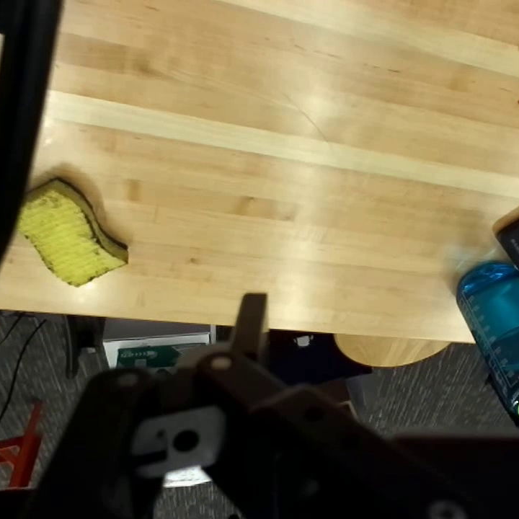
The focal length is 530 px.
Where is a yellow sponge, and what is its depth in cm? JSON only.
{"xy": [81, 253], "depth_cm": 52.6}
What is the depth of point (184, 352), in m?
1.77
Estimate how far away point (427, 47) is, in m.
0.47
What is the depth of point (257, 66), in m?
0.46
